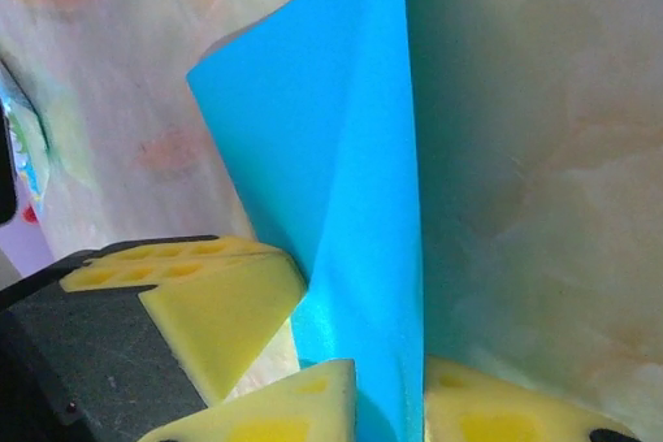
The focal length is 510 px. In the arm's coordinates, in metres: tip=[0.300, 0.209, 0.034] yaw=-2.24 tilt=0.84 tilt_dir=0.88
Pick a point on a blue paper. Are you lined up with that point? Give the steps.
Blue paper: at (304, 99)
Going straight down, the gripper lands at: (459, 325)
Offset right in the image ≈ -0.042 m
Offset up in the image ≈ 0.042 m
Image right, in the arm's axes = (cos(yaw), sin(yaw)) = (cos(-2.24), sin(-2.24)) = (-0.620, -0.784)
Image up, in the arm's axes = (-sin(yaw), cos(yaw)) = (0.784, -0.620)
Move = offset right × image right + offset up × image up = -0.042 × (-0.620, -0.784) + 0.042 × (0.784, -0.620) = (0.059, 0.007) m
New position = tip + move = (0.300, 0.209) + (0.059, 0.007) = (0.359, 0.216) m
Distance to move = √(0.059² + 0.007²) = 0.059 m
Lined up (within 0.02 m)? 0.059 ≥ 0.02, so no
